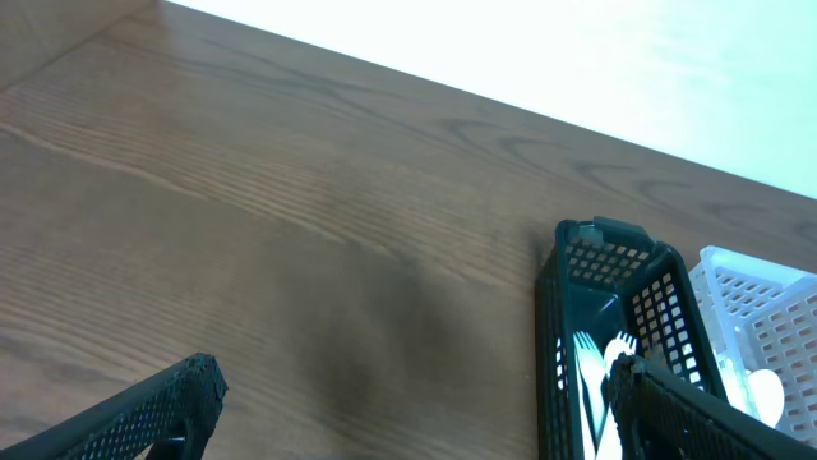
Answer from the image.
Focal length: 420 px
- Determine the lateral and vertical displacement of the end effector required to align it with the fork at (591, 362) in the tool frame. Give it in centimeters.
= right 17.3 and down 21.6
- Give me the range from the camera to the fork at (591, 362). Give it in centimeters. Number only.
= 39.7
